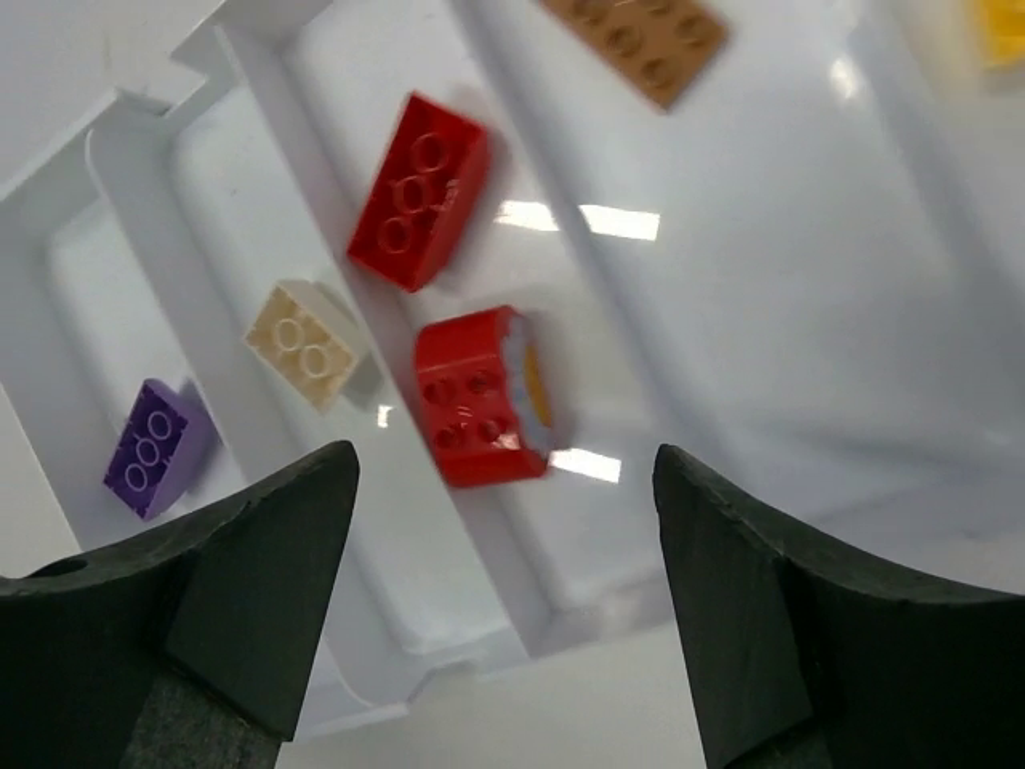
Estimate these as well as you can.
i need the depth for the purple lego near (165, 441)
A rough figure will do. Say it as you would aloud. Eleven inches
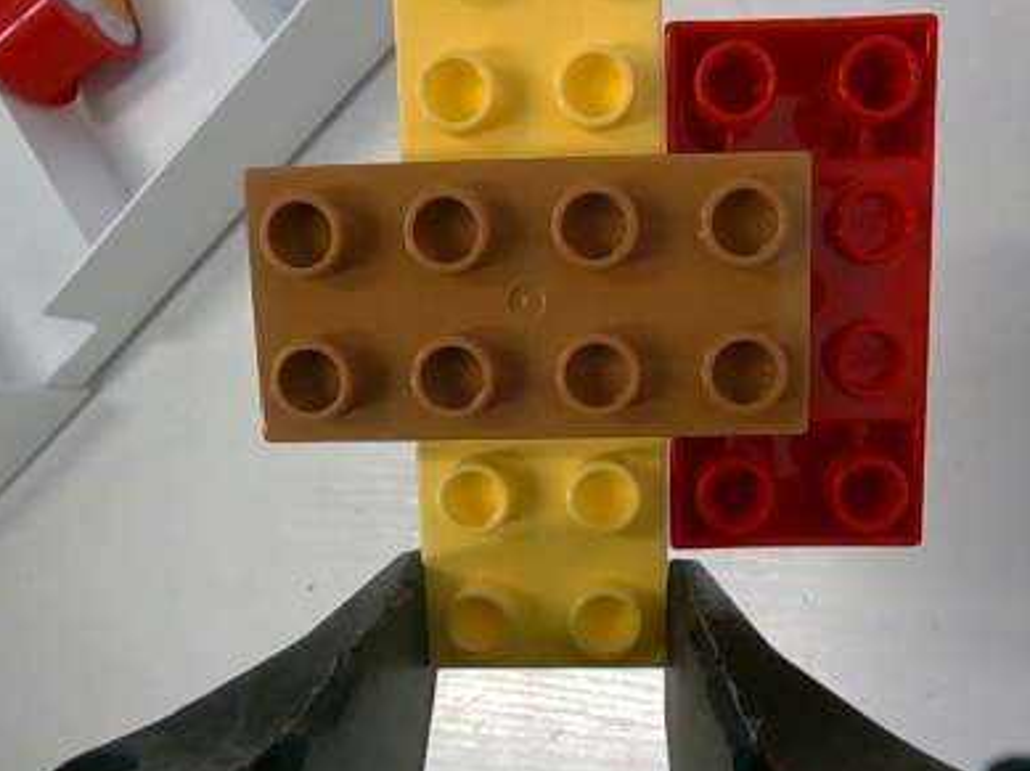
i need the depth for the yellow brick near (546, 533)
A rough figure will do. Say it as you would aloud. Five inches
